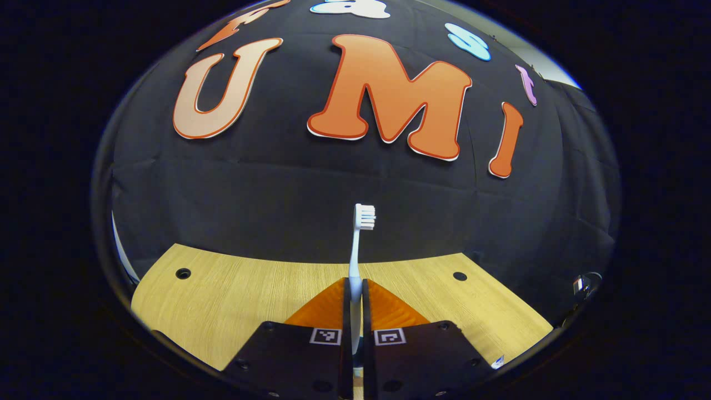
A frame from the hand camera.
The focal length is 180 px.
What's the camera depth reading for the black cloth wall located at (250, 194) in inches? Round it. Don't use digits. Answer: Fourteen inches
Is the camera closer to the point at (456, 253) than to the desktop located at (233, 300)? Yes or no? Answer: No
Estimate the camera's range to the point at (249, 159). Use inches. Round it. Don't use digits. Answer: Thirteen inches
